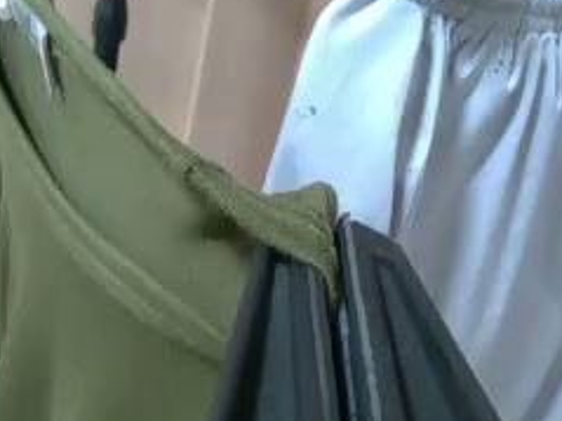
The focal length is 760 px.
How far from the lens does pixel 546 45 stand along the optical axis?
535mm

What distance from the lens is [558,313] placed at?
0.621 meters

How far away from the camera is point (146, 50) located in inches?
41.30

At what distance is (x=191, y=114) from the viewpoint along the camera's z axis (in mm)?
1017

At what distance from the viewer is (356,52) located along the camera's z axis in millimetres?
473

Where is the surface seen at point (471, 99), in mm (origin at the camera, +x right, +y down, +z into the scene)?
(129, -73, 525)

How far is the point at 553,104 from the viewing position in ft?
1.766

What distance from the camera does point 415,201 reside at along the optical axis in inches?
20.79

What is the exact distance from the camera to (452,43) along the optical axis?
1.636 feet

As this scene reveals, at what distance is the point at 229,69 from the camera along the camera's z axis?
3.132 ft
